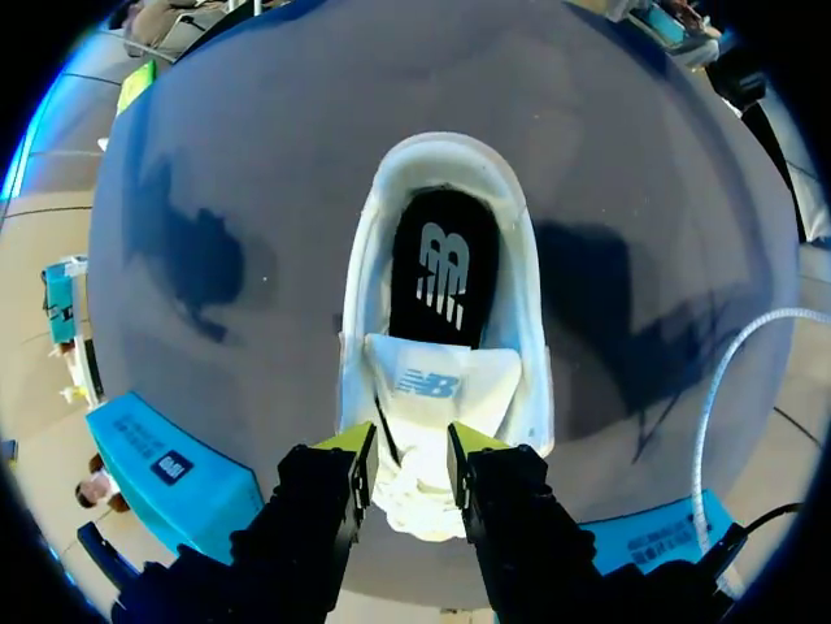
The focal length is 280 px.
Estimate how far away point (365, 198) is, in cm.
19.2
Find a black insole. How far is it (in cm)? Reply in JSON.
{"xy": [446, 247], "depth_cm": 14.9}
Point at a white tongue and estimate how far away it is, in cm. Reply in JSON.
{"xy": [431, 386], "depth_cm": 12.0}
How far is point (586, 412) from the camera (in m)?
0.199
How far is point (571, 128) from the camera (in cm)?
15.6
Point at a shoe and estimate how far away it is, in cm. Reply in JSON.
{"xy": [413, 265], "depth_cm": 15.5}
